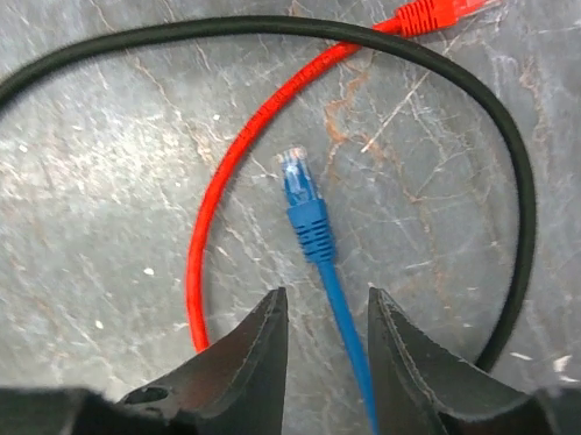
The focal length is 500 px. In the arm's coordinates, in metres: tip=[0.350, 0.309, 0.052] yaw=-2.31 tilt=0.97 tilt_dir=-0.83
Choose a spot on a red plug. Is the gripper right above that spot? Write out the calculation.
Red plug: at (450, 4)
Going straight down, the gripper lands at: (314, 294)
Gap right in the picture: about 0.050 m
Gap up in the picture: about 0.111 m
Picture right, in the arm's axes = (cos(yaw), sin(yaw)) = (cos(-2.31), sin(-2.31)) = (-0.674, -0.739)
Picture up, in the arm's axes = (-sin(yaw), cos(yaw)) = (0.739, -0.674)
Move = gap right * picture right + gap up * picture up = 0.050 * (-0.674, -0.739) + 0.111 * (0.739, -0.674) = (0.048, -0.112) m
New position = tip + move = (0.350, 0.309) + (0.048, -0.112) = (0.398, 0.197) m
Distance to move = sqrt(0.048^2 + (-0.112)^2) = 0.122 m
Lined up (within 0.02 m)? 0.122 >= 0.02, so no
